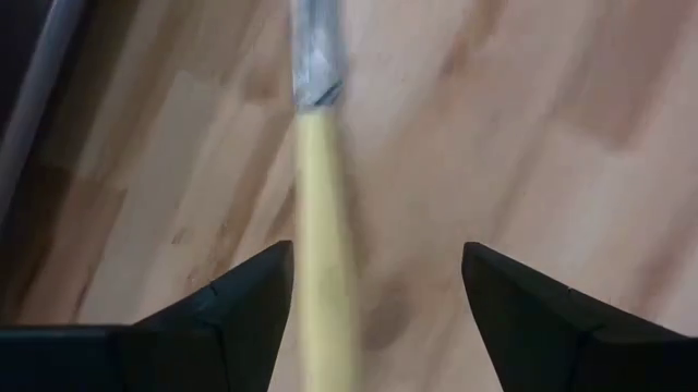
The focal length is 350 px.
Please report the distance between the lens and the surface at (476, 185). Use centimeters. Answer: Estimated at 14.5 centimeters.
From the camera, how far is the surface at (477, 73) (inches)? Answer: 5.6 inches.
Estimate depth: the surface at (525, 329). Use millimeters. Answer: 75 millimeters from the camera.
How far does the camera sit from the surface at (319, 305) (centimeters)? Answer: The camera is 13.9 centimeters from the surface at (319, 305).
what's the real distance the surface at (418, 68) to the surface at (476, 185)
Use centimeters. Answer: Somewhere around 5.3 centimeters.
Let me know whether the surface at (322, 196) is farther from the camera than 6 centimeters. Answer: yes
